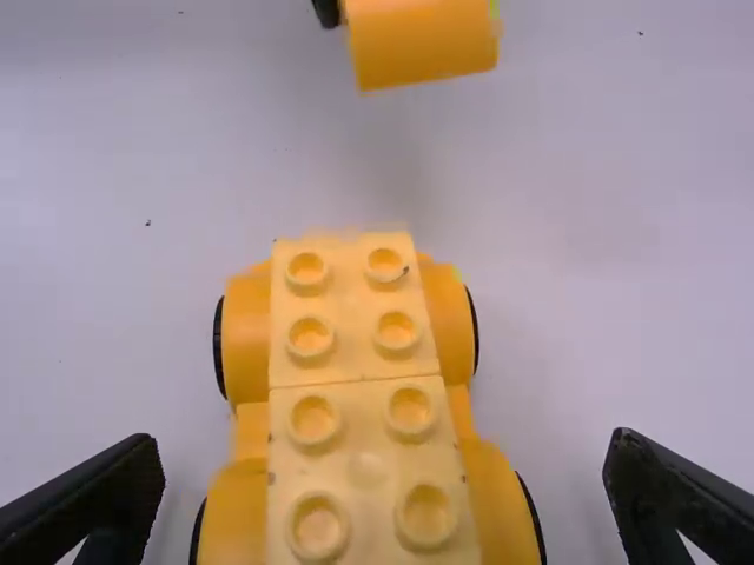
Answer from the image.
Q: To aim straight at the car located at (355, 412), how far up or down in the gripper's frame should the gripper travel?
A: 1.8 centimetres up
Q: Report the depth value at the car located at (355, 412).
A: about 8.0 centimetres
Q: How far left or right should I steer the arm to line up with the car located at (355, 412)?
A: 0.5 centimetres to the left
